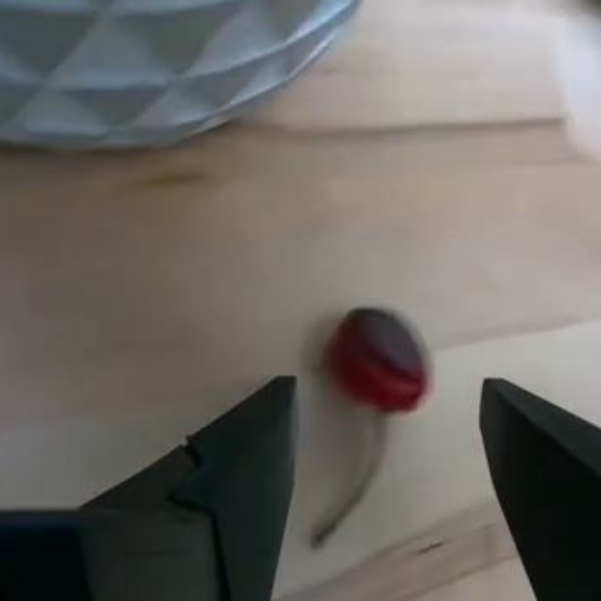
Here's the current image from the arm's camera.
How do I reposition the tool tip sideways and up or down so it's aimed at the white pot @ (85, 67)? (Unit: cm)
4.3 cm left / 6.1 cm up.
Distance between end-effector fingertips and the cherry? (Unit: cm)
0.8 cm.
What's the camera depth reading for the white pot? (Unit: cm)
7.0 cm.
